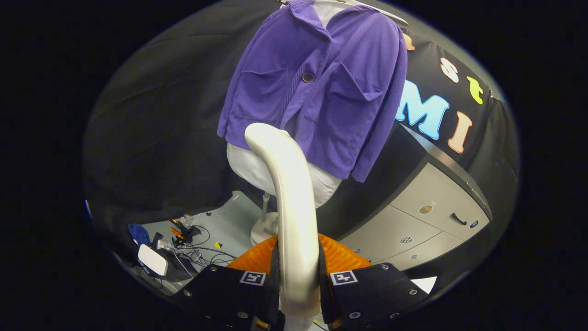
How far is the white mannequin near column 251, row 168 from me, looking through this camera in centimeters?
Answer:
35.4 cm
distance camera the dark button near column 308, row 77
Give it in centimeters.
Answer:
20.2 cm
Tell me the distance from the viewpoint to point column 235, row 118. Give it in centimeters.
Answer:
30.5 cm
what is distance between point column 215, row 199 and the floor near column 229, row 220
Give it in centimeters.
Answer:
23.1 cm
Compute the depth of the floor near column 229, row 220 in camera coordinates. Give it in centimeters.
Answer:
95.3 cm
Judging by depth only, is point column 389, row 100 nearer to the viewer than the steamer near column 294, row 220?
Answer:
No
